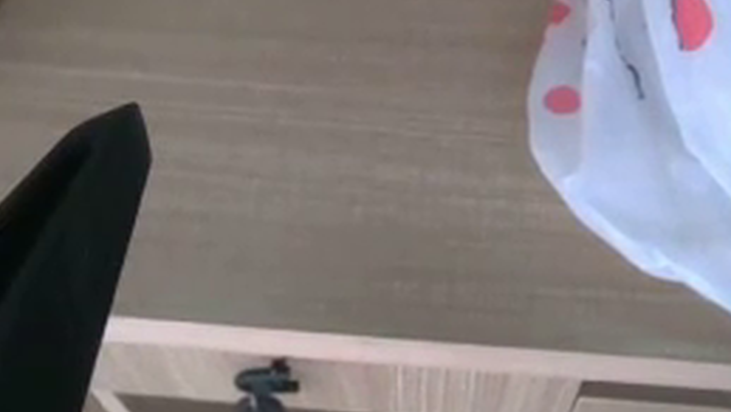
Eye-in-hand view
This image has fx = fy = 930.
the spot at 365,266 observed depth - 40.6 cm
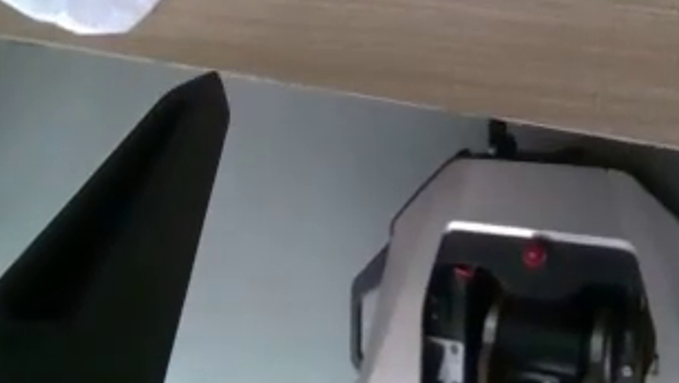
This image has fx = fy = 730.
the spot at 447,71 observed depth - 39.9 cm
